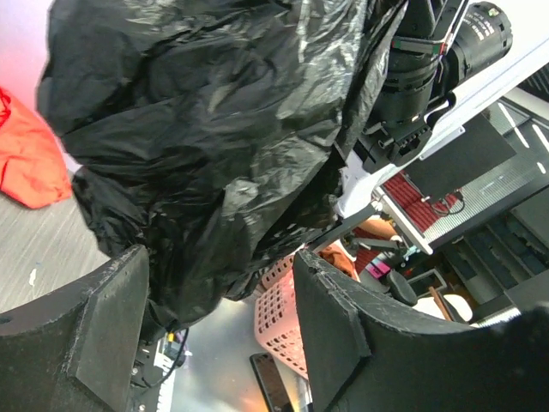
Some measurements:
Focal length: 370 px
Is the trash bag seen at (247,119) still farther away than 30 millimeters along the line the tool tip is pointing? Format: JSON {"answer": false}
How far left or right of the fingertips is the trash bag seen at (247,119), in mm? Format: JSON Use signs: + is left. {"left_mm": -10}
